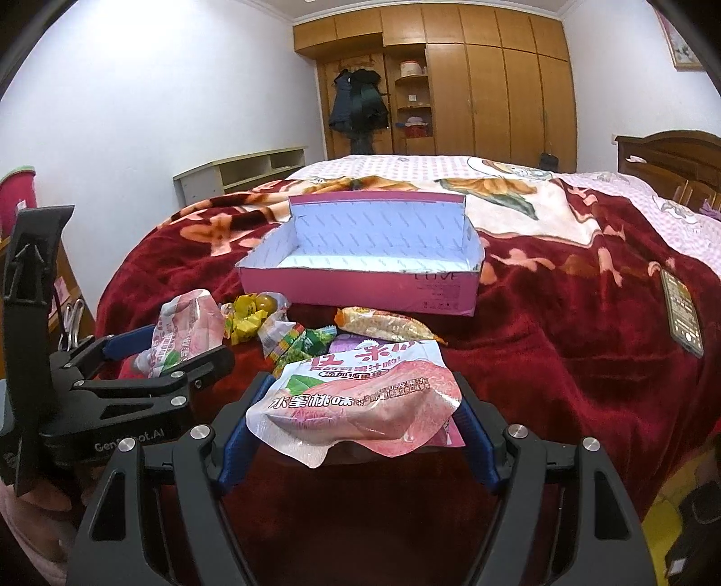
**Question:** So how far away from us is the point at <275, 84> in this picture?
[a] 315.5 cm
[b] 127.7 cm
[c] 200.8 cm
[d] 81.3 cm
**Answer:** c

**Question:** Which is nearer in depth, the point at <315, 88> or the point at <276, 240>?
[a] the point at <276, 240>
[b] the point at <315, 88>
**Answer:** a

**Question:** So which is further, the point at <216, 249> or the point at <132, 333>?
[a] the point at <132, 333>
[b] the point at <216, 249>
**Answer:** b

